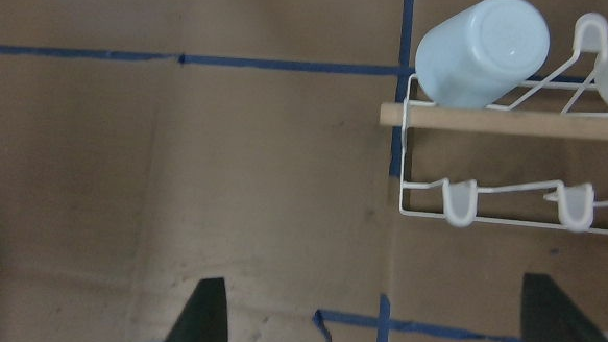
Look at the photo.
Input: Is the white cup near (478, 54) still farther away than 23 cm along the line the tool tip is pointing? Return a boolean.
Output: false
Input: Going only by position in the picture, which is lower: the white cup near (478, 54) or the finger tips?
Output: the finger tips
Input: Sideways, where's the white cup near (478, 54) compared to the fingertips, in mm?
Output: right by 77 mm
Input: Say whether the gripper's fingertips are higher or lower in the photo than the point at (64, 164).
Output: lower
